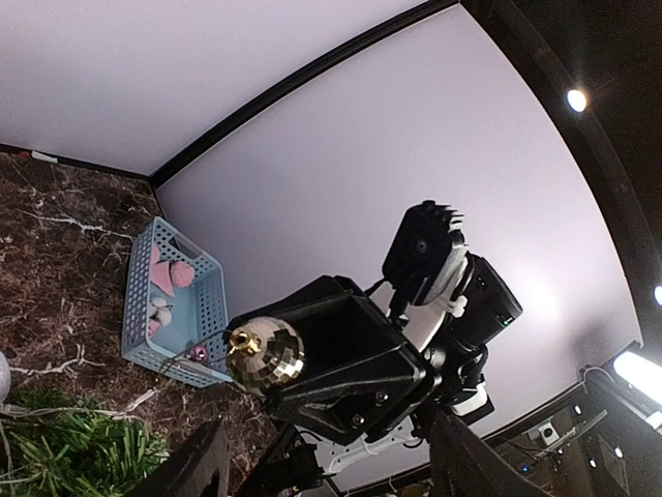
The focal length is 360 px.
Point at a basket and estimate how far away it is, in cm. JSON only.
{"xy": [199, 304], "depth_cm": 74.6}
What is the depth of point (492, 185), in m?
0.733
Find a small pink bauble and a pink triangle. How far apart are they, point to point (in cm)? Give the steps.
Small pink bauble: at (182, 273), depth: about 71.7 cm
Pink triangle: at (161, 280), depth: about 67.6 cm
Difference in the image plane: about 3.3 cm
Depth difference = 71.7 - 67.6 = 4.1 cm
Straight-line distance = sqrt(difference in the image plane^2 + depth difference^2) = sqrt(3.3^2 + 4.1^2) = 5.3 cm
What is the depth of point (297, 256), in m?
0.833
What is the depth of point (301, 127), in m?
0.826
